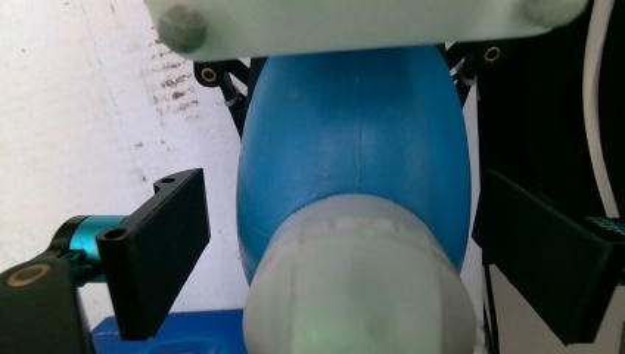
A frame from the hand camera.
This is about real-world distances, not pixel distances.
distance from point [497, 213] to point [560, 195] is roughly 340 mm
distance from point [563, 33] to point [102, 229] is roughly 403 mm
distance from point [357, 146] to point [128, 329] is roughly 70 mm
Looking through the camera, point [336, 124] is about 85 mm away.
